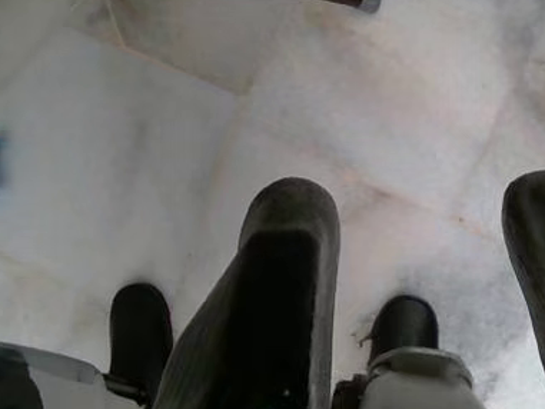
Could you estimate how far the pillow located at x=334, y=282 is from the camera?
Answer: I can't find the pillow in this picture.
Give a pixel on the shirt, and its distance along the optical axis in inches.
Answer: I can't see the shirt here.
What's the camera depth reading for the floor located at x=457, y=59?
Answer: 24.4 in.
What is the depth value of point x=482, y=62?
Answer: 24.2 in.
